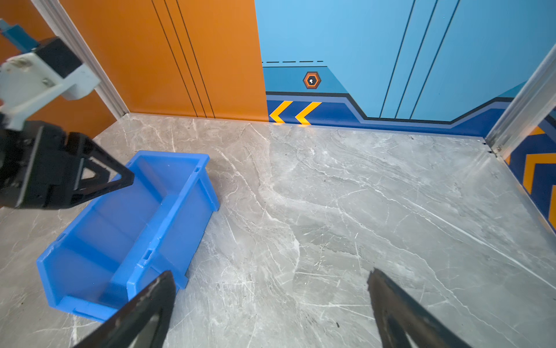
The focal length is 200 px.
Laterally, the bin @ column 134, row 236 lies away from the gripper tips by 25.8 cm left.
The bin lies at roughly 37.0 cm from the camera.
